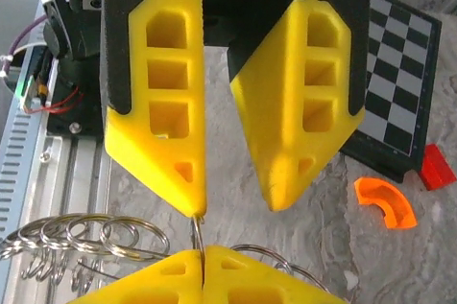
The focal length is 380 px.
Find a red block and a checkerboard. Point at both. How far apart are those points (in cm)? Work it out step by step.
Red block: pixel (437, 175), depth ≈ 51.9 cm
Checkerboard: pixel (387, 141), depth ≈ 51.5 cm
Difference in the image plane ≈ 8.7 cm
Depth difference = 51.9 − 51.5 = 0.4 cm
Straight-line distance = √(difference in the image plane² + depth difference²) = √(8.7² + 0.4²) = 8.7 cm
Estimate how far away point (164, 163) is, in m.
0.099
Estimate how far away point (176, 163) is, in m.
0.100
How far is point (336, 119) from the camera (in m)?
0.113
